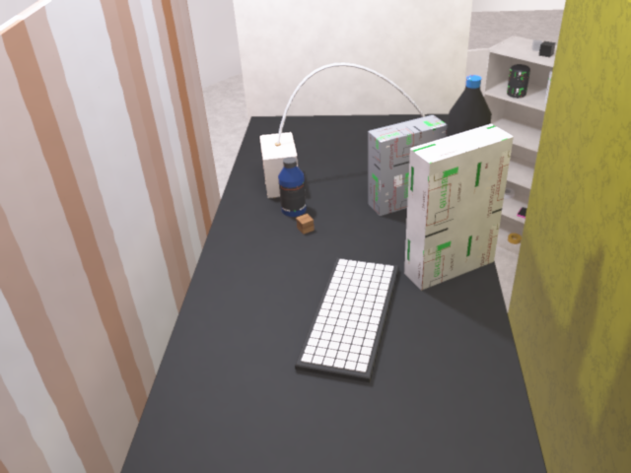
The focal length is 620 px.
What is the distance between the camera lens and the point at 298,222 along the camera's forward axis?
1.372 m

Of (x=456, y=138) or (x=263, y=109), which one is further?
(x=263, y=109)

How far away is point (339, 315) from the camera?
1.131 m

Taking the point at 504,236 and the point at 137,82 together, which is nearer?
the point at 137,82

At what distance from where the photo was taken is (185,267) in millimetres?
1706

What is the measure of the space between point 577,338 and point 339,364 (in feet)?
2.544

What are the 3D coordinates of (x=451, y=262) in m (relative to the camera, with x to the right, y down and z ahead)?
(0.264, 0.051, 1.198)

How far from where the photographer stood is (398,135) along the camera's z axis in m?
1.318

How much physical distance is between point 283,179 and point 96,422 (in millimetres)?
626

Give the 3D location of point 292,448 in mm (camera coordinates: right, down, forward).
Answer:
(-35, 321, 929)

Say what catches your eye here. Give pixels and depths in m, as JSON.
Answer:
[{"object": "bottle", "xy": [292, 188], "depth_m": 1.383}, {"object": "cube", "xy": [305, 224], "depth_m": 1.359}, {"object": "keyboard", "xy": [349, 320], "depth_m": 1.124}, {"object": "box", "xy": [395, 160], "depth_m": 1.342}]

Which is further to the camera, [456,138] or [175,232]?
[175,232]

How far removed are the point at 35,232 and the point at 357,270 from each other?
59.5 cm

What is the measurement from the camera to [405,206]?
1.428m

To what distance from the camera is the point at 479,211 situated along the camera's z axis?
3.794ft

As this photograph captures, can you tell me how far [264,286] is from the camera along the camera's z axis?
123.5 cm

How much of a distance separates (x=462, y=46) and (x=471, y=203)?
74.2 centimetres

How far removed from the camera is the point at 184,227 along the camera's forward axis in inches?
66.74
